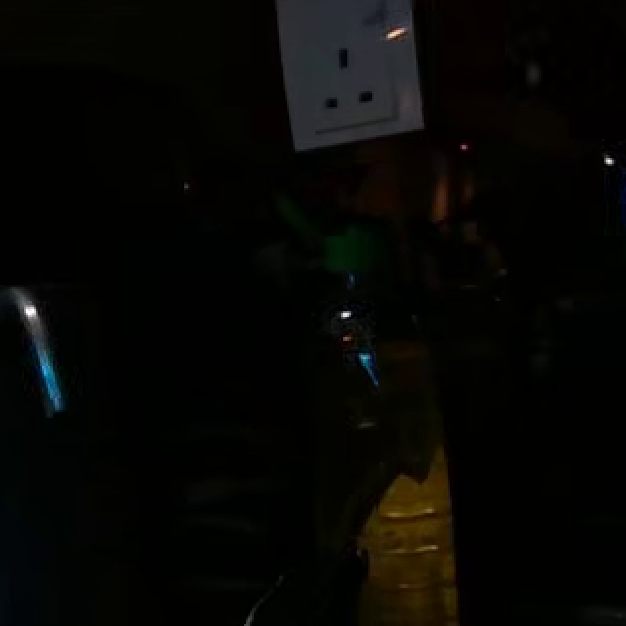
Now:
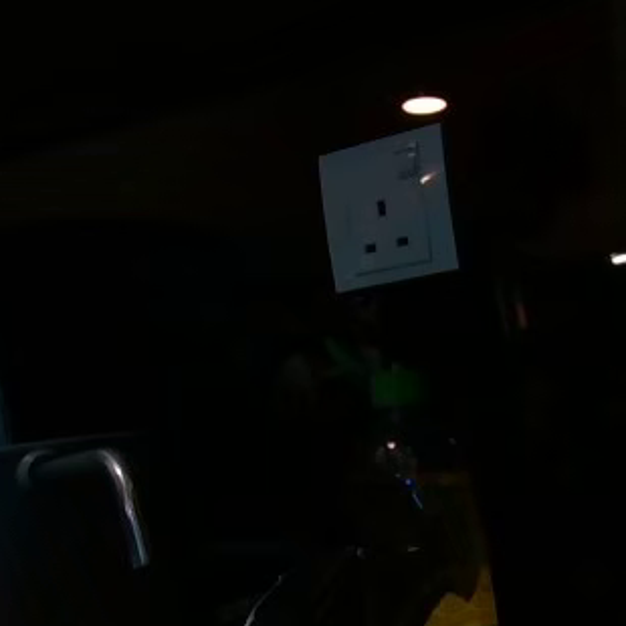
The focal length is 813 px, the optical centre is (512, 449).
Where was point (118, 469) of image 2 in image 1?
[29, 309]
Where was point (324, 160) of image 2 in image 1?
[281, 0]
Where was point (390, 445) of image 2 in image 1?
[345, 314]
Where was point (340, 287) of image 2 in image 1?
[298, 146]
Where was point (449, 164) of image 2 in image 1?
[417, 10]
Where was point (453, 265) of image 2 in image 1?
[418, 125]
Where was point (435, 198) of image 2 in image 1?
[402, 50]
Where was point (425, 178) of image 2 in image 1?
[395, 32]
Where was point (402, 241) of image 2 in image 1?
[366, 96]
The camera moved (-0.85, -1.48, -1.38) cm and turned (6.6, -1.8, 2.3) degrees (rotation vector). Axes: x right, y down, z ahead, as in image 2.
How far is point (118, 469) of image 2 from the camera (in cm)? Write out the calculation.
In image 1: (29, 309)
Lens distortion: too large to triangulate
Depth ≈ 27.7 cm
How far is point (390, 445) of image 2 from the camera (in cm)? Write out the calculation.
In image 1: (345, 314)
Lens distortion: small
Without the rotation = (345, 314) rotated by (-6.6, 1.8, -2.3) degrees = (370, 415)
Disparity in y = 415 − 445 = -30 px
Pixels from centre = 415 − 449 = -34 px
Depth = (focal length × move down − pixels from centre × move ahead) / disparity = (813 × (-1.48) − (-34) × (-1.38)) / (-30) = (-1203.24 − 46.92) / (-30) = -1250.16 / (-30) = 41.7 cm
